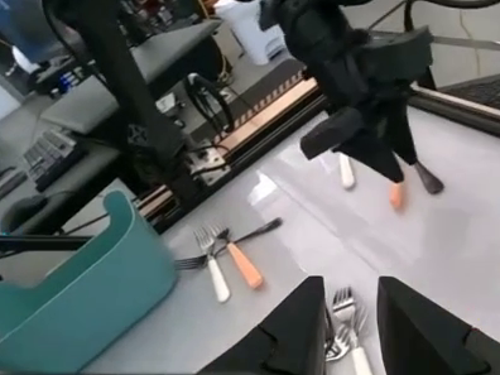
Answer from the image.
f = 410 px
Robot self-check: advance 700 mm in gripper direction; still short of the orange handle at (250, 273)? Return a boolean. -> false
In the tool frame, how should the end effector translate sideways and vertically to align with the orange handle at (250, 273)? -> left: 9.2 cm, down: 18.9 cm
